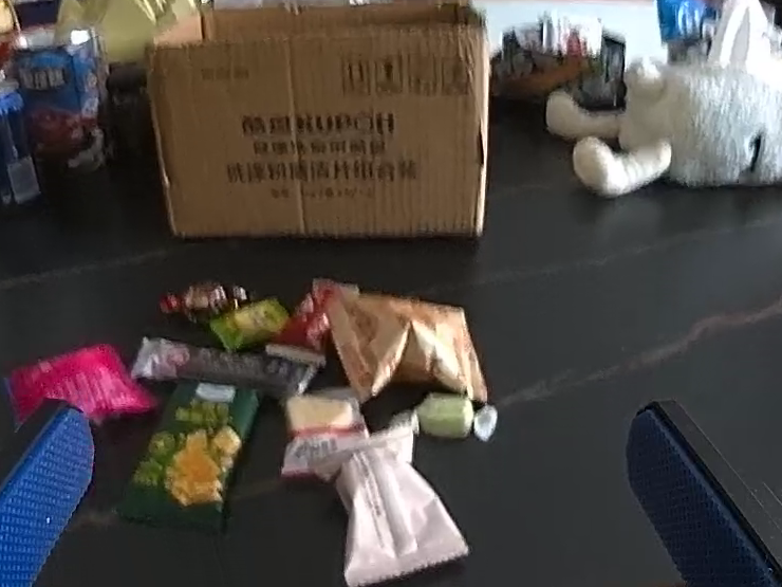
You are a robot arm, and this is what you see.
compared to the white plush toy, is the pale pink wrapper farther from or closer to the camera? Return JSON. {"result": "closer"}
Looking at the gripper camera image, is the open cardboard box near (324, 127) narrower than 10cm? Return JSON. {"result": false}
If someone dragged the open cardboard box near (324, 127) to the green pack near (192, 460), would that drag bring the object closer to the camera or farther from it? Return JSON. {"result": "closer"}
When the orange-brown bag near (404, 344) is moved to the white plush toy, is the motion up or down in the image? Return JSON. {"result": "up"}
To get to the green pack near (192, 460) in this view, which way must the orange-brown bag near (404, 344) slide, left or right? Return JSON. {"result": "left"}
